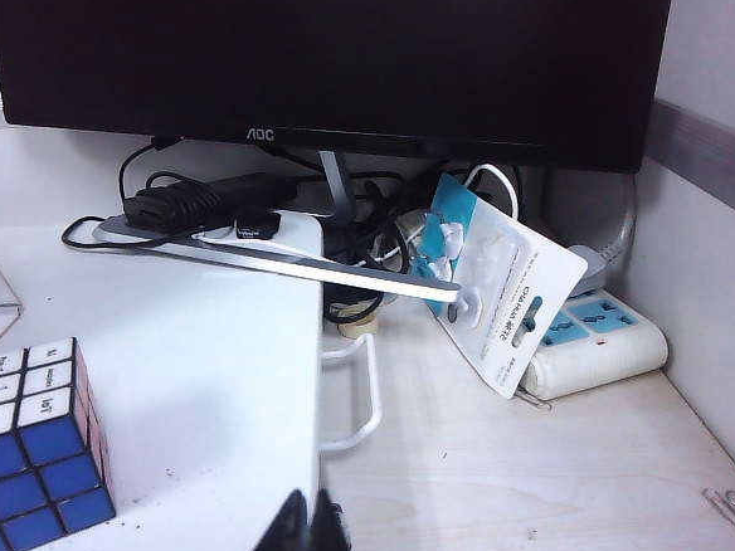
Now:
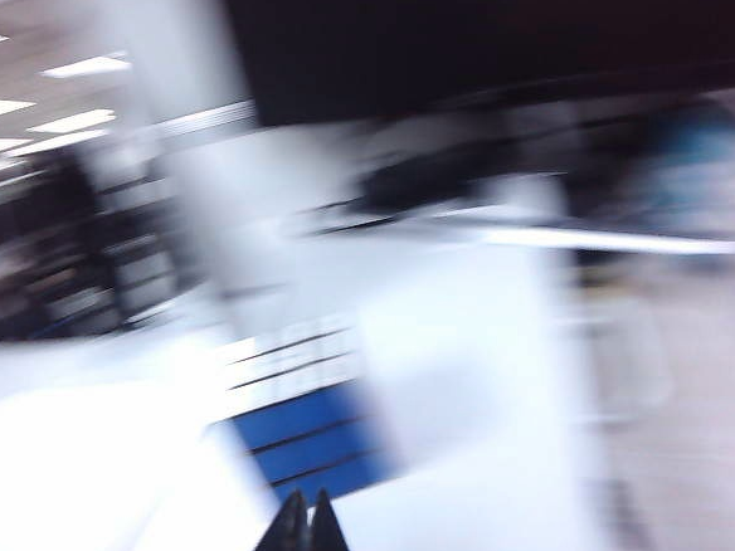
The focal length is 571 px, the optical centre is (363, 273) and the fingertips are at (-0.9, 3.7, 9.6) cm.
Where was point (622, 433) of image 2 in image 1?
[340, 460]
